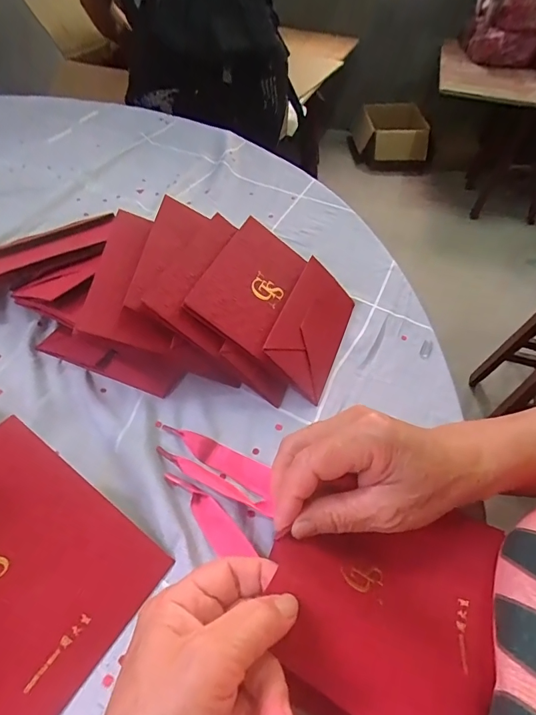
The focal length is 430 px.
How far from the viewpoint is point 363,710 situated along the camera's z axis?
0.206 m

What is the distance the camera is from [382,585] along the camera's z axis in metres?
0.252

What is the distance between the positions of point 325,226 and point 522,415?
0.361 m

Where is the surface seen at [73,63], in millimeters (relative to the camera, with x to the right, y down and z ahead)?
(-696, -1053, 1549)

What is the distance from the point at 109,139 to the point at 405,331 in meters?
0.613

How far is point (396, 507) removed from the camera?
0.785 feet

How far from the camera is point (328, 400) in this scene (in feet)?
1.217

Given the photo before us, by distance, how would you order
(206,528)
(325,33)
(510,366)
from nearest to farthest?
1. (206,528)
2. (510,366)
3. (325,33)

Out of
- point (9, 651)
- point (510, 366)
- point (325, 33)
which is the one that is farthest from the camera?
point (325, 33)

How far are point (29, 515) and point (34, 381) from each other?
0.156 m

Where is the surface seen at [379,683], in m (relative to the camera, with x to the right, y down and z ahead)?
(0.054, 0.159, 0.211)

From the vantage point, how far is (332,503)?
9.82 inches

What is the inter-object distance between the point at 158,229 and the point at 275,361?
160 mm

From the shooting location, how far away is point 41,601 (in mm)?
241

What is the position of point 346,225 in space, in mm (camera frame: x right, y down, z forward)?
(105, -177, 580)

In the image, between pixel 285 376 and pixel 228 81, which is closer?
pixel 285 376

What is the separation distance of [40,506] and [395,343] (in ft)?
1.063

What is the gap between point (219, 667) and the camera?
0.561ft

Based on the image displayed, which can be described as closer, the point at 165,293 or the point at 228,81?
the point at 165,293

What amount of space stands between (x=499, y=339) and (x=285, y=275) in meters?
2.389

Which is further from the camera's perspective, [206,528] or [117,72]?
[117,72]

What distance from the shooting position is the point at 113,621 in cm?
25.1

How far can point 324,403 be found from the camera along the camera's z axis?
36.9cm
